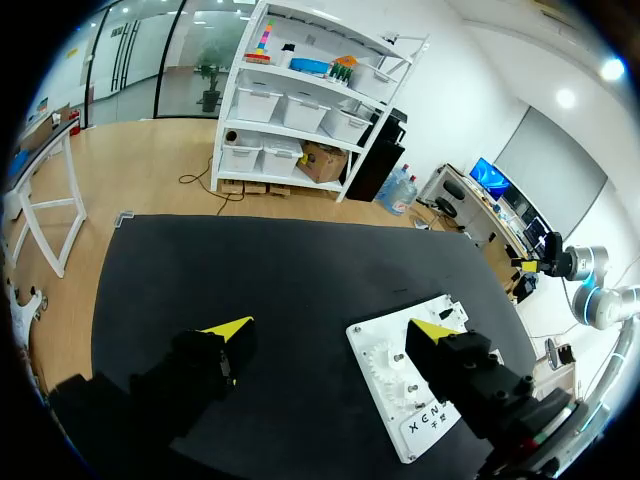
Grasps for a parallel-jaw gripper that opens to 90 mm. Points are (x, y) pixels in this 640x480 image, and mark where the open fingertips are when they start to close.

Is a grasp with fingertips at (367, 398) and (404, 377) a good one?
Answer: No

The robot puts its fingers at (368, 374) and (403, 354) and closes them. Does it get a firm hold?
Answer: Yes

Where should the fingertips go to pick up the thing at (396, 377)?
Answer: [[385, 395], [418, 392]]

